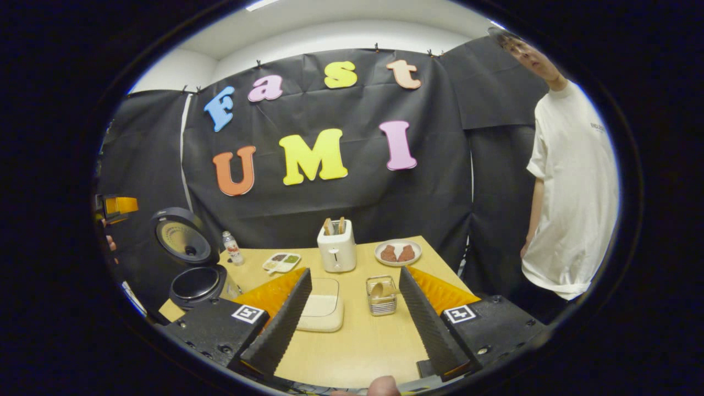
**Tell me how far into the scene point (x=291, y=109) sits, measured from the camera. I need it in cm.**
Point (x=291, y=109) sits about 83.0 cm away.

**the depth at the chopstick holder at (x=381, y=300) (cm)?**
36.4 cm from the camera.

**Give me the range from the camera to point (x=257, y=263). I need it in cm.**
Its depth is about 71.0 cm.

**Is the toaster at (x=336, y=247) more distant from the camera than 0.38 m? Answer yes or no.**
yes

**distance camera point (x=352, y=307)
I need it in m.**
0.427 m from the camera.

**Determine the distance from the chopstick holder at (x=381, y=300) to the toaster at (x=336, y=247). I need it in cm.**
Around 28.1 cm.

